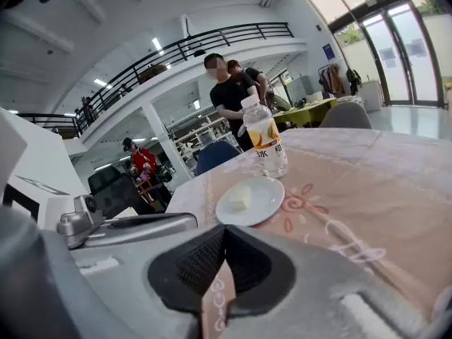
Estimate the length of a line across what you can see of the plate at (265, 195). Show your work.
True span ~ 14.5 cm
Edge pixels: (217, 218), (283, 186)
Span in the image = sqrt((283 - 217)**2 + (218 - 186)**2) = 73 px
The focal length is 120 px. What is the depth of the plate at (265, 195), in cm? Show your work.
Depth = focal length * true span / span in the image = 120 * 14.5 / 73 = 23.8 cm
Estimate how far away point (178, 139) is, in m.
2.87
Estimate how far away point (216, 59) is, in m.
0.92
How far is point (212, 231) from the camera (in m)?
0.09
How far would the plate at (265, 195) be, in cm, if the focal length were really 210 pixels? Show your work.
Depth = focal length * true span / span in the image = 210 * 14.5 / 73 = 41.7 cm
